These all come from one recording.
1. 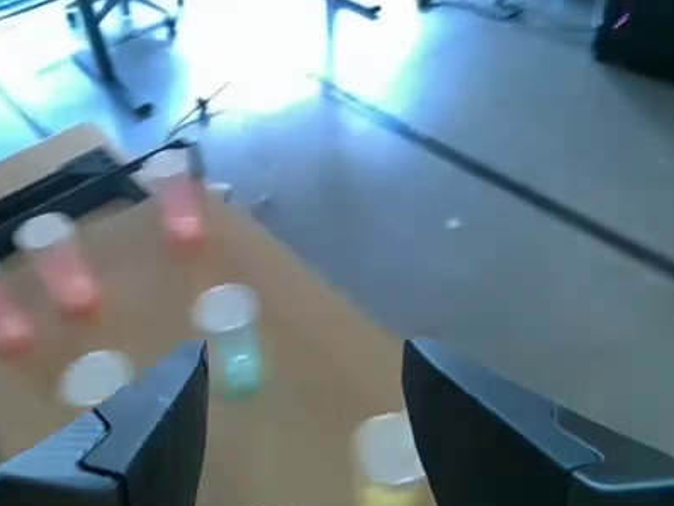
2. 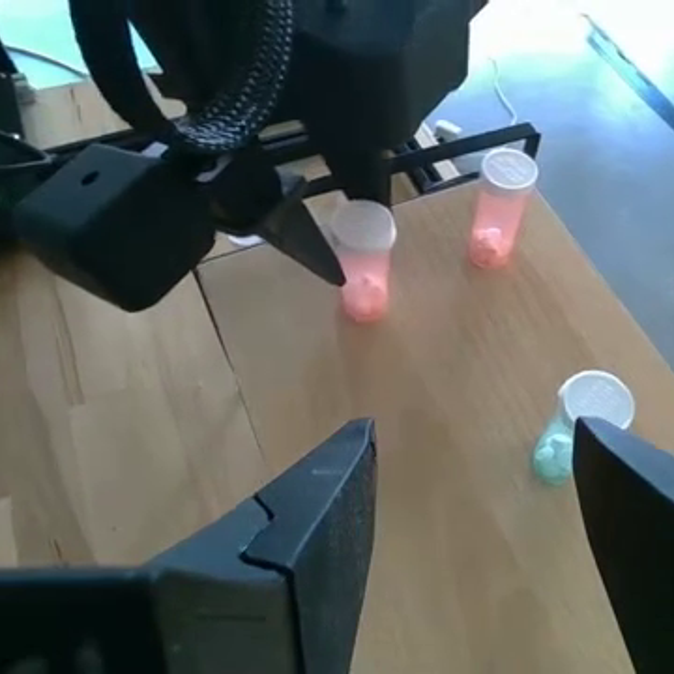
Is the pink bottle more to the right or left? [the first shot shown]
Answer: left
